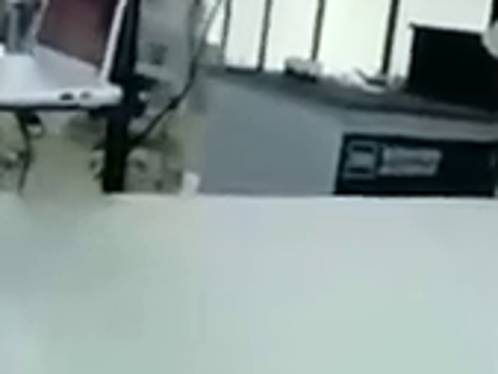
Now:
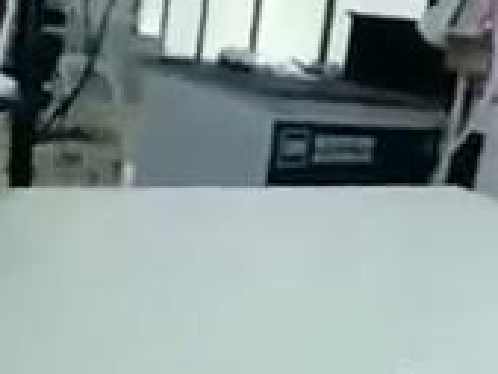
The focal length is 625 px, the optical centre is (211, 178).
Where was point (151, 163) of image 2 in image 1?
[218, 172]
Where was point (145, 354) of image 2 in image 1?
[268, 354]
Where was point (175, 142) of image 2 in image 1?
[242, 152]
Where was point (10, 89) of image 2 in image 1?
[116, 97]
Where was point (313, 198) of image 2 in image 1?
[397, 209]
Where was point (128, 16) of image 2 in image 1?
[191, 25]
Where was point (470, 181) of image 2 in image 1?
out of view
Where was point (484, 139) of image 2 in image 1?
out of view
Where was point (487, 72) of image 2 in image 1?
out of view
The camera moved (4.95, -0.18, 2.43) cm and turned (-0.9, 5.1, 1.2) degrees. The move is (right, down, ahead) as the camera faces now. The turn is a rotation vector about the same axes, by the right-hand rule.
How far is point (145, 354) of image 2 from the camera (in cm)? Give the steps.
Same point in image 1: (268, 354)
Lens distortion: too large to triangulate
Estimated depth ≈ 41.6 cm
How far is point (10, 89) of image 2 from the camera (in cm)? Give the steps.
Same point in image 1: (116, 97)
Lens distortion: too large to triangulate
Estimated depth ≈ 64.2 cm
